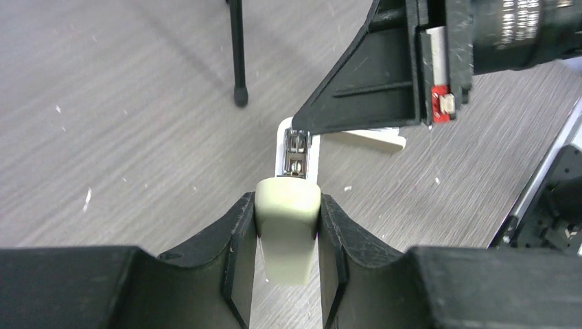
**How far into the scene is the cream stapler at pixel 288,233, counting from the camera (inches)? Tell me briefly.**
It's roughly 5.1 inches from the lens.

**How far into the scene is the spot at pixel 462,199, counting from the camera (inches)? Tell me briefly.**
It's roughly 15.1 inches from the lens.

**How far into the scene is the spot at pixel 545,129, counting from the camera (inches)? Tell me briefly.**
It's roughly 17.5 inches from the lens.

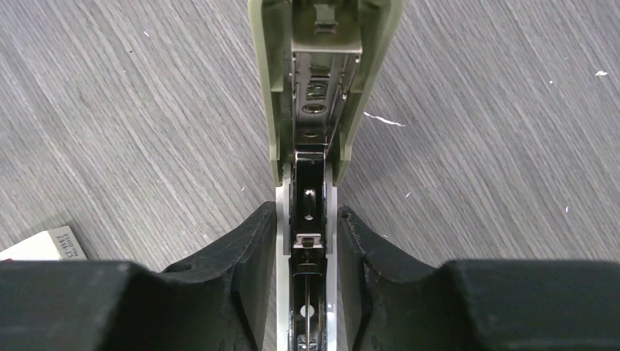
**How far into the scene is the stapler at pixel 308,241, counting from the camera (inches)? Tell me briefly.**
It's roughly 5.1 inches from the lens.

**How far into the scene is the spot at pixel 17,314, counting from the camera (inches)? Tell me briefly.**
It's roughly 1.2 inches from the lens.

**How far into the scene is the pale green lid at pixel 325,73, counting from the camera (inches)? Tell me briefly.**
It's roughly 2.9 inches from the lens.

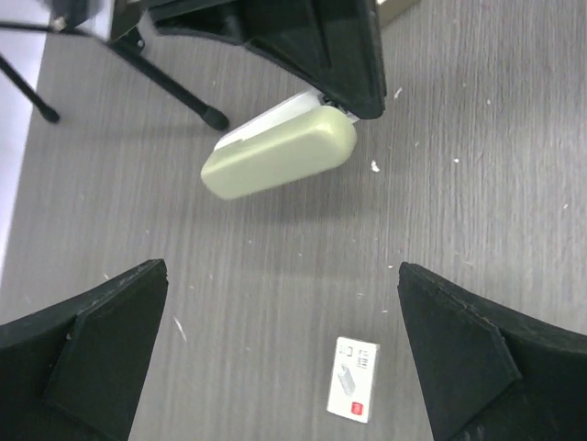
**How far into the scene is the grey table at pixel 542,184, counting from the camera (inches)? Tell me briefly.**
It's roughly 10.8 inches from the lens.

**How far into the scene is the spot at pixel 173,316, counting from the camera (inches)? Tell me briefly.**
It's roughly 15.5 inches from the lens.

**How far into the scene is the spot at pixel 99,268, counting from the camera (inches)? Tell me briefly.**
It's roughly 17.7 inches from the lens.

